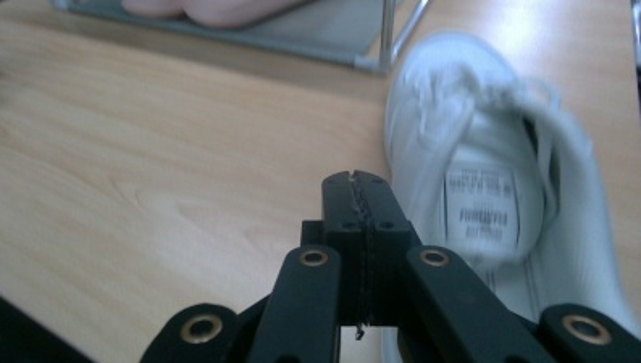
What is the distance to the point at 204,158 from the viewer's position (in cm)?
28.5

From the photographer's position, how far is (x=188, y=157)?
28.7 cm

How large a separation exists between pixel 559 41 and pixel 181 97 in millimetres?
378

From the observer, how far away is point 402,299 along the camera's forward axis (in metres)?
0.078

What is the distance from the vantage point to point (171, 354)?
52 mm

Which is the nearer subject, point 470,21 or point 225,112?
point 225,112

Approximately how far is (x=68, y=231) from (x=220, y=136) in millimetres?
131

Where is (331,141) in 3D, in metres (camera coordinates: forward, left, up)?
(0.285, -0.009, 0.033)

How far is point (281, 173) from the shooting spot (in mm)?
268

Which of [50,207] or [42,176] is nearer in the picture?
[50,207]

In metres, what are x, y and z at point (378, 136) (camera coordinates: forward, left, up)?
(0.285, -0.047, 0.037)

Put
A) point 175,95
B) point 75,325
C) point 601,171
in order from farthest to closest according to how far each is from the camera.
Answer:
point 175,95, point 601,171, point 75,325

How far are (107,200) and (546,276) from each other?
0.955ft

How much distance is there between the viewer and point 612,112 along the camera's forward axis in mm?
280

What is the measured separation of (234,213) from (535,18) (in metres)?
0.378

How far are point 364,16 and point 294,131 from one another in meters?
0.194

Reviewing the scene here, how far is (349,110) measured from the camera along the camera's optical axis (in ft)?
1.006

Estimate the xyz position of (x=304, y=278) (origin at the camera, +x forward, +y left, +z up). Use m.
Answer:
(0.068, 0.003, -0.019)

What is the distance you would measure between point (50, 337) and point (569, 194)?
0.957 feet

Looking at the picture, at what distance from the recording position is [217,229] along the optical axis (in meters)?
0.242

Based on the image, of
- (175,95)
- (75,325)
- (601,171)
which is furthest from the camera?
(175,95)

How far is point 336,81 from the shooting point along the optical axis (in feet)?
1.095

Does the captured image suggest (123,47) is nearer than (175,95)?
No
